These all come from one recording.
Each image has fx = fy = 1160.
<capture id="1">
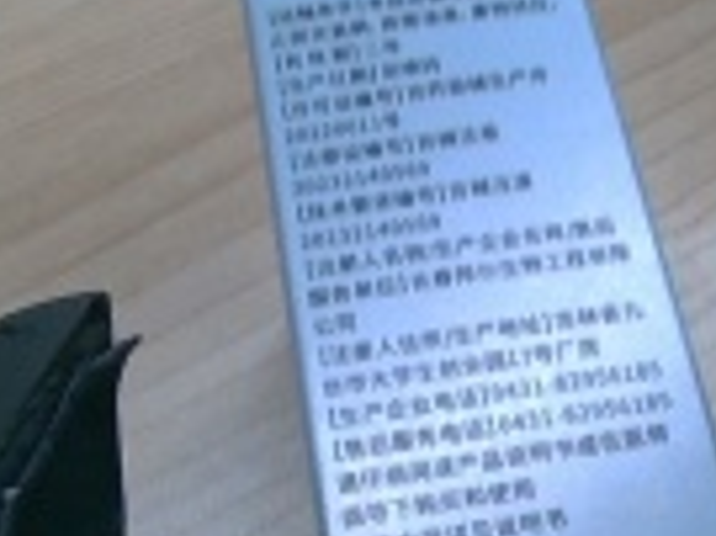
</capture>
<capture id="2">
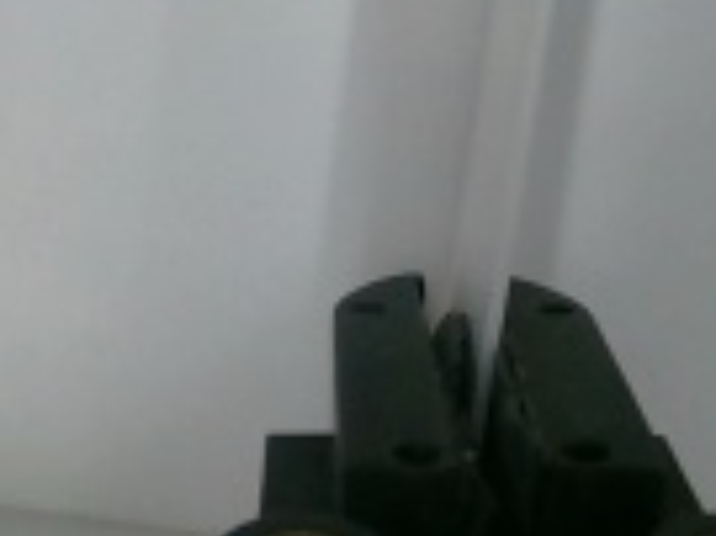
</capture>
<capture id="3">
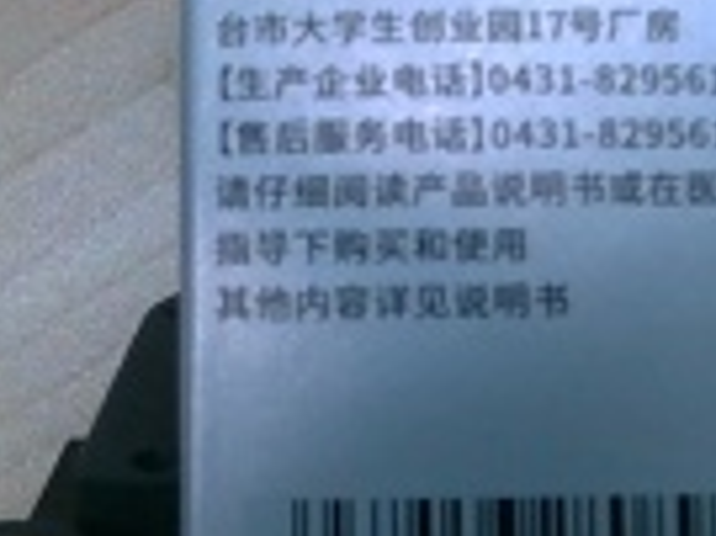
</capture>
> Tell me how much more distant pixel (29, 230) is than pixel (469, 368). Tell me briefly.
78 millimetres, approximately.
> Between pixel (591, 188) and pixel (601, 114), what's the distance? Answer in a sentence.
I'd say 5 millimetres.
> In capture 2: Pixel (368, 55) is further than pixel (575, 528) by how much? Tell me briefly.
by 116 millimetres
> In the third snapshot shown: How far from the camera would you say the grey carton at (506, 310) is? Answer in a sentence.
It's about 71 millimetres away.
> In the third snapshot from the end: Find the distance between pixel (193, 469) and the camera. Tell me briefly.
Roughly 187 millimetres.
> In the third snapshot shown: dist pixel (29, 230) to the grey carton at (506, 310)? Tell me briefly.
Straight line: 94 millimetres.
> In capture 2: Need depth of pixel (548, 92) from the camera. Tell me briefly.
Depth: 199 millimetres.
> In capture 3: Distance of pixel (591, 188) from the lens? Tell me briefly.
Roughly 72 millimetres.
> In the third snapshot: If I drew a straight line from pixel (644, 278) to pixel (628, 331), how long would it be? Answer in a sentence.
My estimate is 3 millimetres.
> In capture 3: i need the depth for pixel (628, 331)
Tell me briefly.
71 millimetres from the camera.
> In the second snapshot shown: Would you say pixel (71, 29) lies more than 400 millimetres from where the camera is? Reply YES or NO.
NO
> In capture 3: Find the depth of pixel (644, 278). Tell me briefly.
Maybe 71 millimetres.
